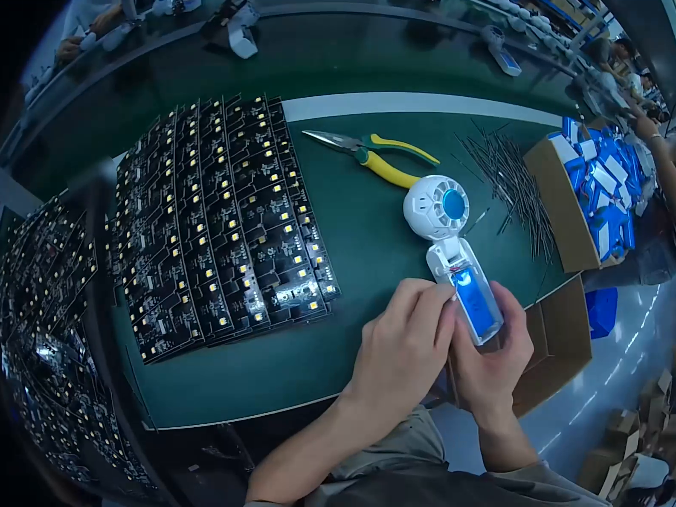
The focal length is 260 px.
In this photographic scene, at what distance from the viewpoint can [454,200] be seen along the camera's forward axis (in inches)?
8.53

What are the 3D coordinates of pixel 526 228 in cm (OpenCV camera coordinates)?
(25.5, -3.5, 29.2)

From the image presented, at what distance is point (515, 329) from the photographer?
18.9 centimetres

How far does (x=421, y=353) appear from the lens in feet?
0.526

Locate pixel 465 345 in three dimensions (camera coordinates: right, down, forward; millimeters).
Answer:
(117, 87, 214)

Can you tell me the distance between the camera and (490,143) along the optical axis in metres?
0.314

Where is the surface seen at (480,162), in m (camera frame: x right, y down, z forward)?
(0.188, -0.126, 0.302)

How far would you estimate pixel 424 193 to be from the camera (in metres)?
0.217

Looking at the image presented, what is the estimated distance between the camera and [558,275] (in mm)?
286

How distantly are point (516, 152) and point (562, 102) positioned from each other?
138mm

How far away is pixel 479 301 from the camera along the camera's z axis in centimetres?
23.3

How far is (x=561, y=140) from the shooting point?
0.244 m

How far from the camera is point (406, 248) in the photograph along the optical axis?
25.5 cm
